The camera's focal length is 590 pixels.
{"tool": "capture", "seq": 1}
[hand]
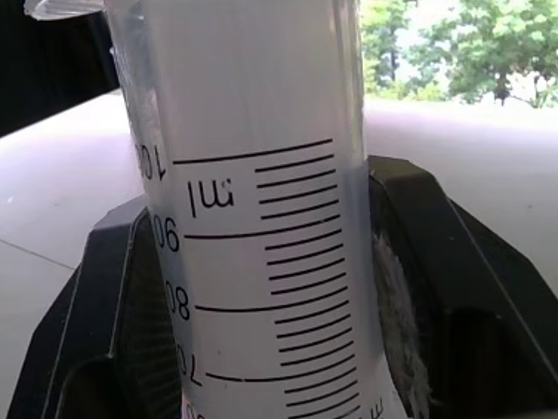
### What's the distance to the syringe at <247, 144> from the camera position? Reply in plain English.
The camera's distance to the syringe at <247, 144> comes out to 3.0 in.

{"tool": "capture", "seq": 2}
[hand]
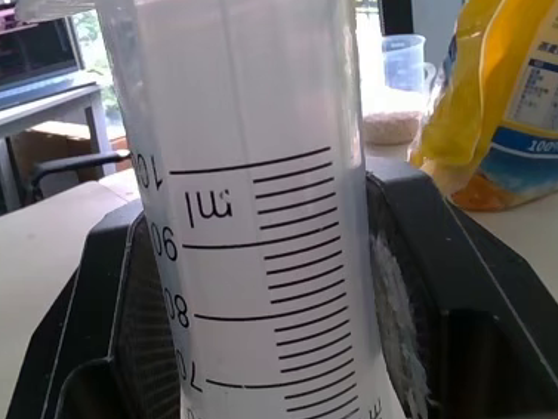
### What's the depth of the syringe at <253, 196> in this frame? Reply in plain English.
Looking through the camera, the syringe at <253, 196> is about 2.9 in away.

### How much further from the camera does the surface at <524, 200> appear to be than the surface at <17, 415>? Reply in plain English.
Compared with the surface at <17, 415>, the surface at <524, 200> is farther from the lens by 13.7 in.

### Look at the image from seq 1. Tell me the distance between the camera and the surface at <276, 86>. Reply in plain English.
As far as I can tell, the surface at <276, 86> is 3.0 in from the camera.

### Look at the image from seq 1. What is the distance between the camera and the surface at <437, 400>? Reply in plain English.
The depth of the surface at <437, 400> is 2.7 in.

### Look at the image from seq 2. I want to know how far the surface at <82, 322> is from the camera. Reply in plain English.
The depth of the surface at <82, 322> is 2.6 in.

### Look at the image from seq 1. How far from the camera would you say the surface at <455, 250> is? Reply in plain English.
The surface at <455, 250> has a depth from the camera of 2.8 in.

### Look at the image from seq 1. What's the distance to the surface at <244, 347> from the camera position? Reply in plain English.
The distance from the camera to the surface at <244, 347> is 3.3 in.

